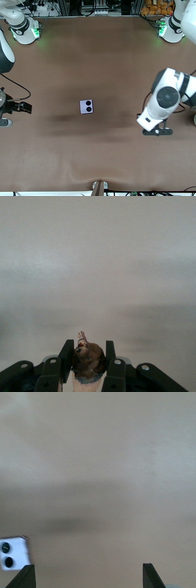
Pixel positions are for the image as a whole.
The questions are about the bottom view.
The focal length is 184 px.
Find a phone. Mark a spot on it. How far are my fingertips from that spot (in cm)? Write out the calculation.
Where the fingertips would meet: at (89, 566), depth ≈ 16.4 cm
Phone: at (13, 554), depth ≈ 46.8 cm
Ahead = object depth - fingertip depth = 46.8 - 16.4 = 30.4 cm
Right of the fingertips ≈ -21.6 cm
Down from the fingertips ≈ 7.9 cm
Straight-line distance = √(ahead² + right² + down²) = √(30.4² + (-21.6)² + 7.9²) = 38.1 cm
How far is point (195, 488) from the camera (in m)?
0.410
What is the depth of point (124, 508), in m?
0.436
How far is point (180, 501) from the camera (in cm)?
41.8
